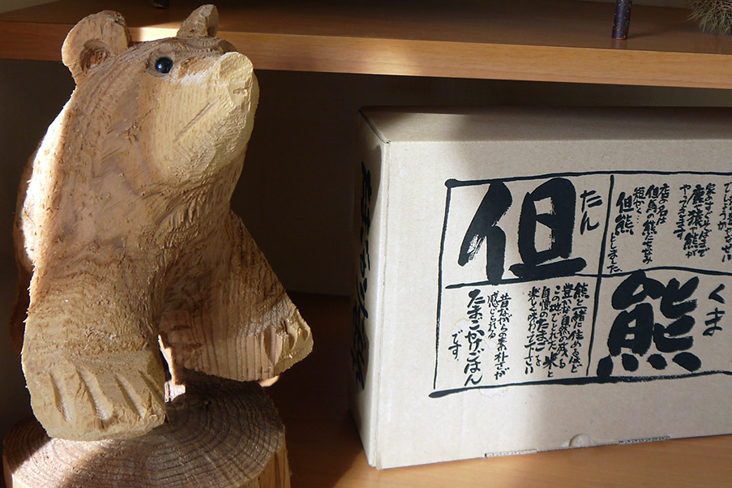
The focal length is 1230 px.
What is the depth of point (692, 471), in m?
0.879
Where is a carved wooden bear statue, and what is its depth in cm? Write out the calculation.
Location: (144, 235)
Edge pixels: (127, 430), (160, 40)
Size in pixels = √((160 − 127)² + (430 − 40)²) = 391 px
Physical size ≈ 21.1 cm
Depth = focal length × physical size ÷ size in pixels = 1230 × 21.1 ÷ 391 = 66.4 cm
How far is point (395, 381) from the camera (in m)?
0.832
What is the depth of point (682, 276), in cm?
88.2
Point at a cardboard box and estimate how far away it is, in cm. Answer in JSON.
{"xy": [566, 275], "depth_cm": 85.4}
